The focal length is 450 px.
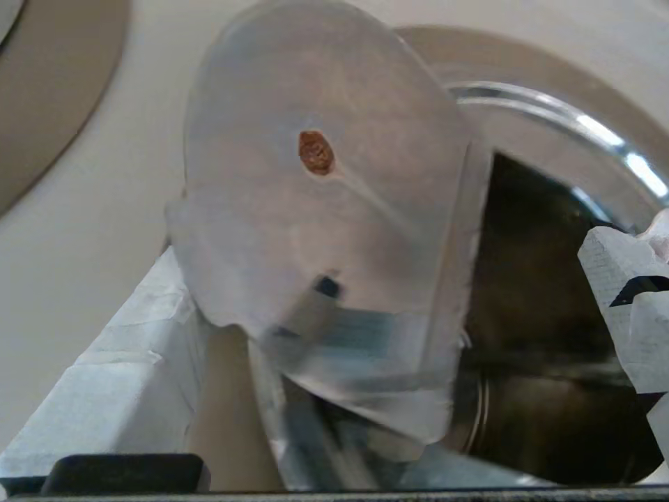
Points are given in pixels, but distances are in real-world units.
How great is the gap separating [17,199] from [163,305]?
96mm

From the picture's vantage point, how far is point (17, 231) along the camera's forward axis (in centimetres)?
14.8

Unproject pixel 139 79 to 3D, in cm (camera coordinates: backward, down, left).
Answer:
(-17.8, -6.6, 7.4)

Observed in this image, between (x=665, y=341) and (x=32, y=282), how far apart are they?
16.7cm

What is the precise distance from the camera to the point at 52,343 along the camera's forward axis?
0.139m

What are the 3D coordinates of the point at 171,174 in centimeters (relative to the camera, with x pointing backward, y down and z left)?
(-16.8, -2.8, 5.9)

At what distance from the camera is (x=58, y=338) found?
140 mm

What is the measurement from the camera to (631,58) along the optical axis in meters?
0.252

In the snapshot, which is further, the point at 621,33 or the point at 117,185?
the point at 621,33

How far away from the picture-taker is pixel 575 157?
21.4 centimetres

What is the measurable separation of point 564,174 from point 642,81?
102 mm

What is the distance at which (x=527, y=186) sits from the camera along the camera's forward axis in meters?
0.201

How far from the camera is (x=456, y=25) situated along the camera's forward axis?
0.744 ft

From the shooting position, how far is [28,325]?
0.139 meters

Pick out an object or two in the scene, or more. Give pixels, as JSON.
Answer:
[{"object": "stainless lid", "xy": [318, 210]}, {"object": "countertop well", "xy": [534, 293]}]

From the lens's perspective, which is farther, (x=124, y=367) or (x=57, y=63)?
(x=57, y=63)

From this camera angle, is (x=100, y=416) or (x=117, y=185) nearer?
(x=100, y=416)
